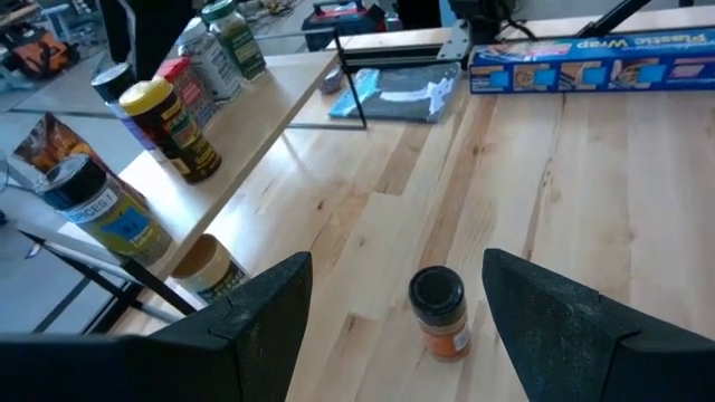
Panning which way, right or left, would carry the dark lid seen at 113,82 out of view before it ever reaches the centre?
right
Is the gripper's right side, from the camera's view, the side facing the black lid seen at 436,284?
yes
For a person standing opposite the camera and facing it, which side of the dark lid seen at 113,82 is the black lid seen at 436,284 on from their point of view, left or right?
left
